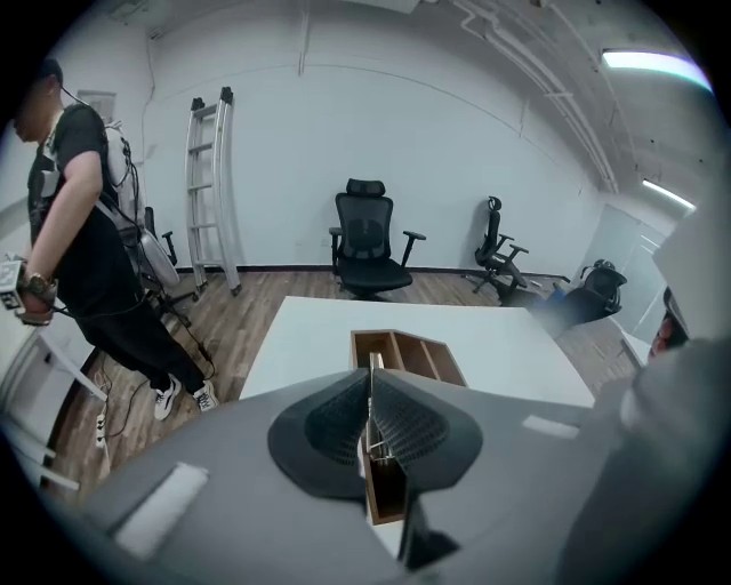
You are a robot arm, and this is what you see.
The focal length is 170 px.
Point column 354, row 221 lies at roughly 3.90m from the camera.
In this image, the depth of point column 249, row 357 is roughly 3.04m.
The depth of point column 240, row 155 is 3.91m.
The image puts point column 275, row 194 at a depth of 4.73m.
